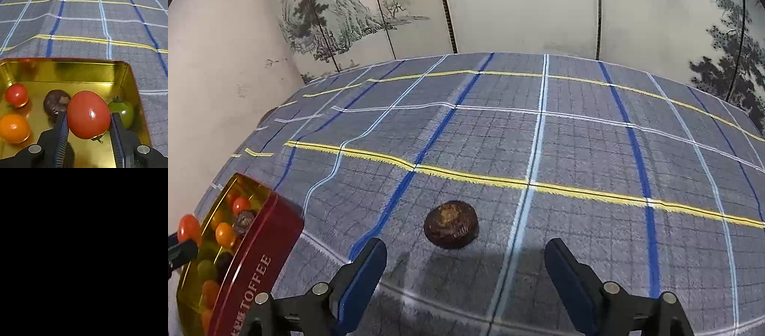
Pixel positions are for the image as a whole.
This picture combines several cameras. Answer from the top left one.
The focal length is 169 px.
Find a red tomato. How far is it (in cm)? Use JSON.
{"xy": [88, 115], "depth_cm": 10.4}
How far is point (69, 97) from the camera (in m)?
0.207
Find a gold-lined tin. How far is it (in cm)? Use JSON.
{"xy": [60, 67], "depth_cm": 21.8}
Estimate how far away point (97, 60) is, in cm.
21.5
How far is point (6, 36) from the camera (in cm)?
32.1
